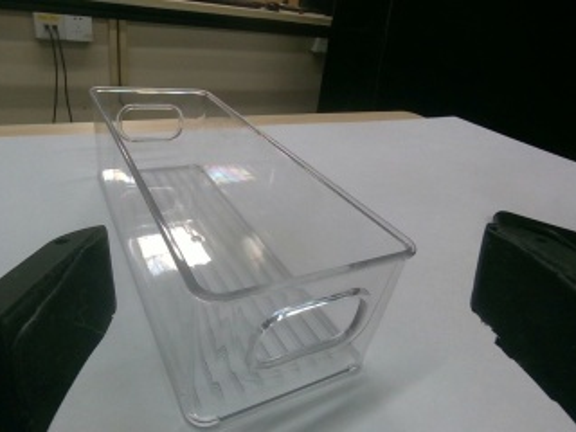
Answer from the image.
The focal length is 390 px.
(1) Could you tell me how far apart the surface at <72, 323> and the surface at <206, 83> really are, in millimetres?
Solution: 1722
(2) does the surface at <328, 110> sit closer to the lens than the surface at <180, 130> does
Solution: no
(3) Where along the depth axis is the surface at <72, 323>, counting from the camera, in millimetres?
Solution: 70
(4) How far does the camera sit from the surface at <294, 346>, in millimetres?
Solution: 202
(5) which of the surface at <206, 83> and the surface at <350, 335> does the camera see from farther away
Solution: surface at <206, 83>
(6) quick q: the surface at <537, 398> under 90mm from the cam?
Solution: no
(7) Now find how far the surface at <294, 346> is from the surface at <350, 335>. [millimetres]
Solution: 34
